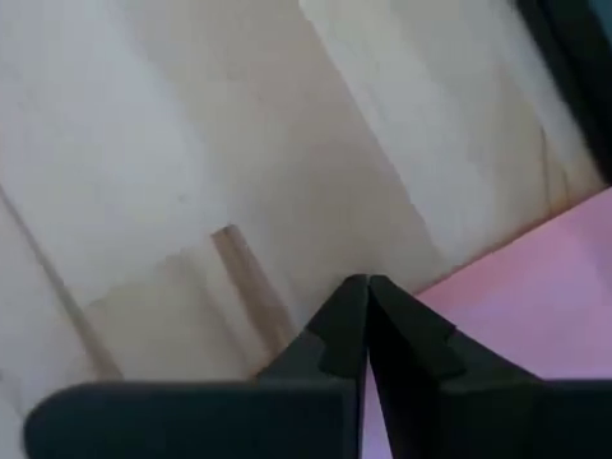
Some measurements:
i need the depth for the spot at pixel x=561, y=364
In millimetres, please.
101 millimetres
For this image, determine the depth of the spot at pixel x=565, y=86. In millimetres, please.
102 millimetres
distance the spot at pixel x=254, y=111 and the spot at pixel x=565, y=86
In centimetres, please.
8.0 centimetres
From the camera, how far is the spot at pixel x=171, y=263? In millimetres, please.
102 millimetres
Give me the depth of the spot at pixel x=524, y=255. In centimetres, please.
9.9 centimetres
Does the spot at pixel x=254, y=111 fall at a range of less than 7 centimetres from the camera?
no
